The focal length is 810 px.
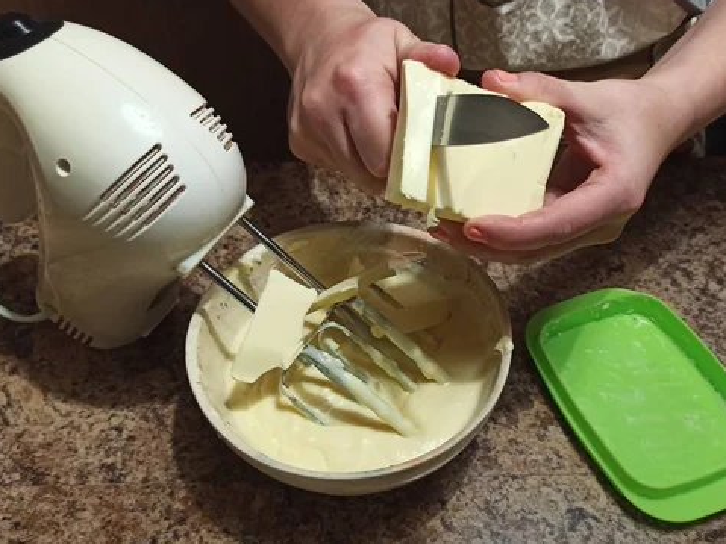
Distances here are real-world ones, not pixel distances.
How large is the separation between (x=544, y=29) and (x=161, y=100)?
1.17 feet

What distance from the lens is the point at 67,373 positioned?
2.22ft

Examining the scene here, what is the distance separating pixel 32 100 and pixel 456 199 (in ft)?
0.90

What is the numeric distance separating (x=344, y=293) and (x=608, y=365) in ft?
0.74

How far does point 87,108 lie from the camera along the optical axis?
0.52 meters

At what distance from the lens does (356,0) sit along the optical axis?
2.14 feet

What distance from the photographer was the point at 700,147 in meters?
0.91

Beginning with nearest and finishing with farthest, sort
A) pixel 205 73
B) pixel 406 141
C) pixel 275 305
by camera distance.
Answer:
1. pixel 406 141
2. pixel 275 305
3. pixel 205 73

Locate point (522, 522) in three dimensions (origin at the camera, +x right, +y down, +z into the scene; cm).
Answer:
(11, 18, 58)

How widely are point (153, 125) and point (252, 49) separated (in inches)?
20.6

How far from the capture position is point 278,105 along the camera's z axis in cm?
108

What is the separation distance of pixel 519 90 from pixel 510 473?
0.28 meters

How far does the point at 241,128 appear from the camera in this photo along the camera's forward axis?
3.63 ft

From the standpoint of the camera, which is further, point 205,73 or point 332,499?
point 205,73

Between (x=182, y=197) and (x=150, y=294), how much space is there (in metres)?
0.11

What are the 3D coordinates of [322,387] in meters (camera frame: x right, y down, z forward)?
(-0.03, 0.09, 0.62)

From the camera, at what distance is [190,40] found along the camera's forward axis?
1004 mm

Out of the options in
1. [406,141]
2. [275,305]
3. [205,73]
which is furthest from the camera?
[205,73]

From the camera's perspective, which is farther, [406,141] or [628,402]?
[628,402]

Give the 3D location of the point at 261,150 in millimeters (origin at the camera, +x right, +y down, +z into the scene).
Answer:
(-139, -166, 1116)

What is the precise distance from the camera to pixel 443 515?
584mm

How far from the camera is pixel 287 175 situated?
0.82m
